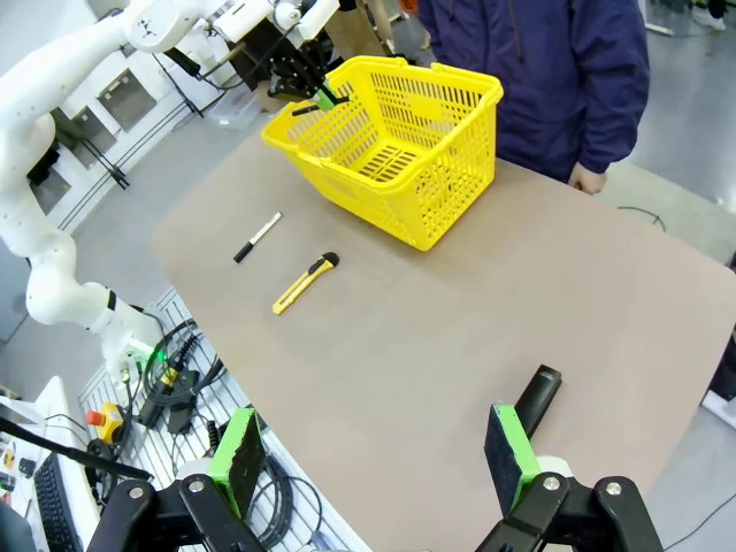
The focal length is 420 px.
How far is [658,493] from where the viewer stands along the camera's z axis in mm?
884

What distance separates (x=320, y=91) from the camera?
0.557m

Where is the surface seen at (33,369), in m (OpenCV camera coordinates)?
(-2.735, 0.687, 2.592)

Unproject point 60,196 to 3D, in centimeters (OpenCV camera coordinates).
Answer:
(-303.7, -88.6, 327.2)

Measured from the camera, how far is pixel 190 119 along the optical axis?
3.696 metres

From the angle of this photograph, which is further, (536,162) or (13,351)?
(13,351)

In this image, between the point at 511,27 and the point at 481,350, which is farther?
the point at 511,27

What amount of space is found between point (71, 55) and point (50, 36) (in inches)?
146.98

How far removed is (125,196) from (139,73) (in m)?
1.235

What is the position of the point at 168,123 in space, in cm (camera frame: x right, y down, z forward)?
(-204.1, -165.8, 372.3)

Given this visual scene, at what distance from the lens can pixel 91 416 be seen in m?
0.816

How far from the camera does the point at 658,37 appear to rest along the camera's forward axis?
2.082m

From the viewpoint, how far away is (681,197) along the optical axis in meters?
1.464

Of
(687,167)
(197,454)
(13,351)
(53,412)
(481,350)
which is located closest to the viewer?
(481,350)

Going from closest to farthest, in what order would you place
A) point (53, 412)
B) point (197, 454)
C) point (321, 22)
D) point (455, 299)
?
1. point (321, 22)
2. point (455, 299)
3. point (197, 454)
4. point (53, 412)

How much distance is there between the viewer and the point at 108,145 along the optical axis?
133.95 inches

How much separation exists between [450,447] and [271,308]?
0.389 metres

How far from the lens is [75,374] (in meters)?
2.320

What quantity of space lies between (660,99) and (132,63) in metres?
4.276

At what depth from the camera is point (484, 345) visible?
1.770 ft

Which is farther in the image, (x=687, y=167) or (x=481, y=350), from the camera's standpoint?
(x=687, y=167)

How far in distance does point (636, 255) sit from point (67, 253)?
1091 mm

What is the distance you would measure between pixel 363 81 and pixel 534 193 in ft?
1.267
